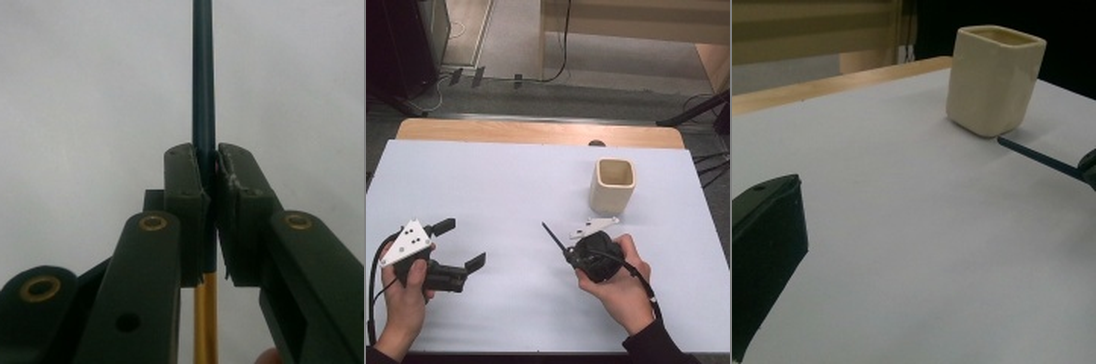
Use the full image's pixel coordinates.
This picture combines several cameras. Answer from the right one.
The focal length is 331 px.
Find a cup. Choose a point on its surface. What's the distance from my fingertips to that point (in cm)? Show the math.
Where the fingertips would meet: at (963, 187), depth ≈ 11.2 cm
Cup: at (996, 81), depth ≈ 34.7 cm
Ahead = object depth − fingertip depth = 34.7 − 11.2 = 23.5 cm
Right of the fingertips ≈ 5.6 cm
Down from the fingertips ≈ -10.9 cm
Straight-line distance = √(ahead² + right² + down²) = √(23.5² + 5.6² + (-10.9)²) = 26.5 cm
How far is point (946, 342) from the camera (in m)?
0.191
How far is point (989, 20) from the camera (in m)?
1.204
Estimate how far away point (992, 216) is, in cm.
28.5
